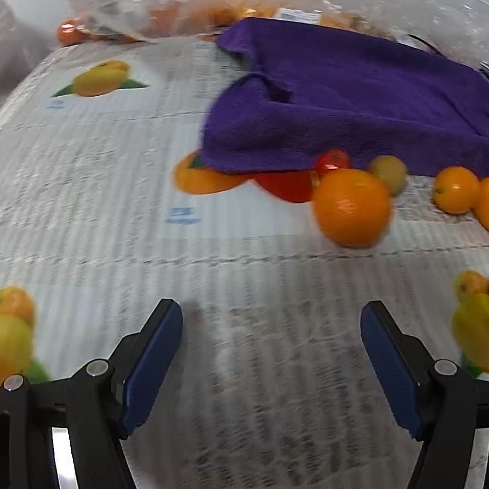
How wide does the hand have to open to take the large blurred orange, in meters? 0.040
